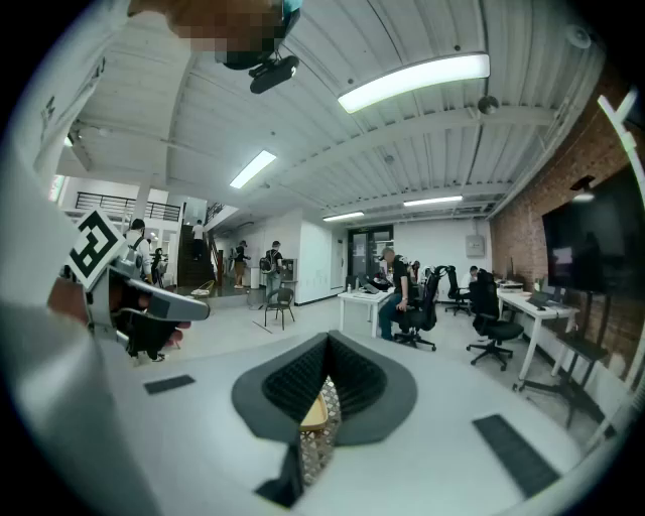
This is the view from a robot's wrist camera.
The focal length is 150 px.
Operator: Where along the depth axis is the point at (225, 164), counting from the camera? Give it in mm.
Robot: Somewhere near 2142 millimeters.
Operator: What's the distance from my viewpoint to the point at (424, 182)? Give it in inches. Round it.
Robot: About 109 inches.
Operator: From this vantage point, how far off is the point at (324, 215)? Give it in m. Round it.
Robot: Close to 4.87 meters.
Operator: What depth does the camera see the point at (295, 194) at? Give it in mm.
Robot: Close to 3461 millimeters.
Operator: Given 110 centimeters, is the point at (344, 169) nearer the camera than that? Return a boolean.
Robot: False
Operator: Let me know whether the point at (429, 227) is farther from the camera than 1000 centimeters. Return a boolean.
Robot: False
